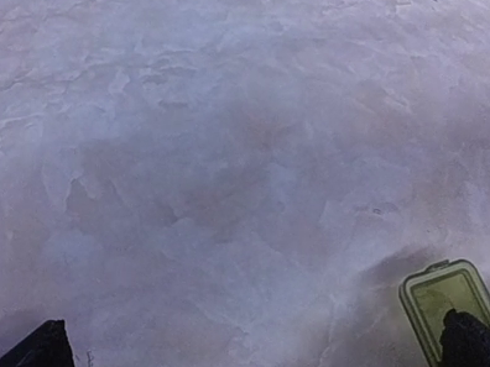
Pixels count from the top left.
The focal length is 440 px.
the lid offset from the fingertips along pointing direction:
19 millimeters
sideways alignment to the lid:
right by 57 millimeters
